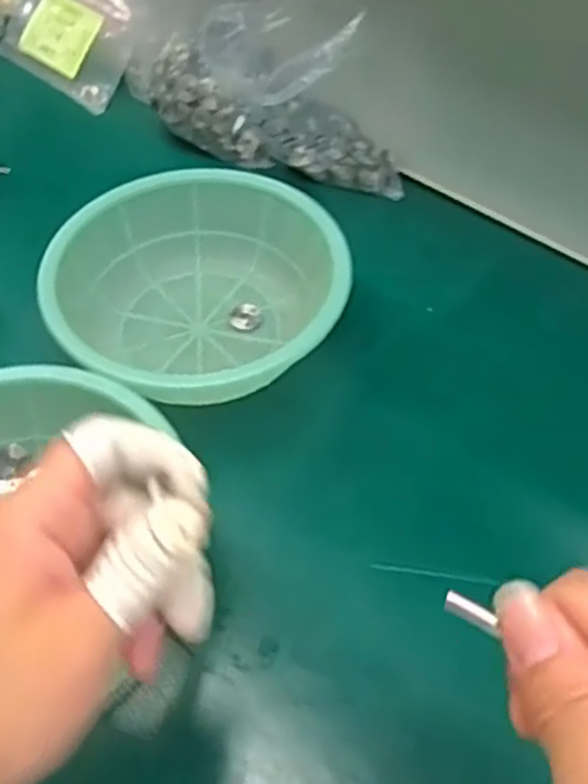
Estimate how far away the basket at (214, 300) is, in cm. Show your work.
Endpoints: (36, 284), (353, 284)
Physical size ≈ 20.6 cm
Size in the image = 353 - 36 = 317 px
Focal length ≈ 800 px
Distance from the camera = focal length · physical size / size in the image = 800 · 20.6 / 317 = 52.0 cm
